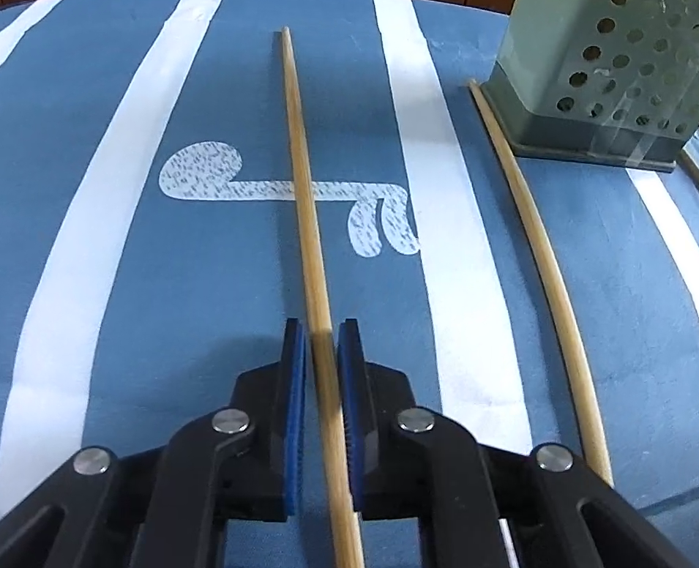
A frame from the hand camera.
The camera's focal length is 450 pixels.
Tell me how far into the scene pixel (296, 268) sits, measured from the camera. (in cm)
14.9 cm, roughly.

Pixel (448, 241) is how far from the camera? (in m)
About 0.164 m from the camera.

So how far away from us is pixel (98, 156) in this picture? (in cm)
16.2 cm.

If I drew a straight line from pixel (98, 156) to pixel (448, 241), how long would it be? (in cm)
approx 14.7 cm

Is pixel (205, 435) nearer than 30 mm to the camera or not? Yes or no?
no

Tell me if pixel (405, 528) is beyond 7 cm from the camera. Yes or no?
yes

